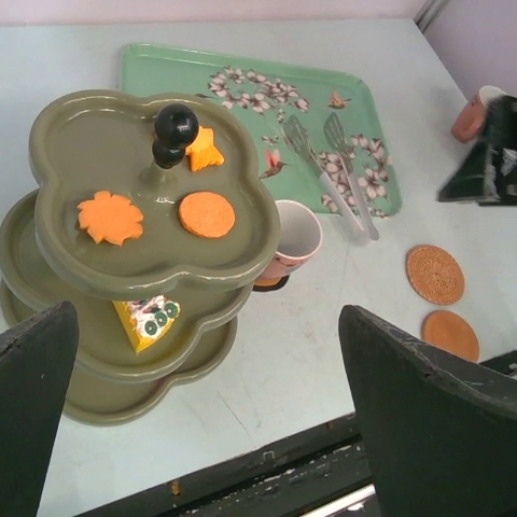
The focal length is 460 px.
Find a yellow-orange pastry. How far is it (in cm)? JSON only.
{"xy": [149, 315], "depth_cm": 39.1}
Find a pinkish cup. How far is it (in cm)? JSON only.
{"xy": [301, 228], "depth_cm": 57.5}
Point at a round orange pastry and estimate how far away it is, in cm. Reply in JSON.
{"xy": [206, 209], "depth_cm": 35.5}
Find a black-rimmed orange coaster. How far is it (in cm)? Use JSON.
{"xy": [273, 285], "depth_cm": 63.5}
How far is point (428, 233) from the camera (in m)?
0.744
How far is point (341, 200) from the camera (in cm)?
71.3
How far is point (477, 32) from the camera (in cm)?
92.6
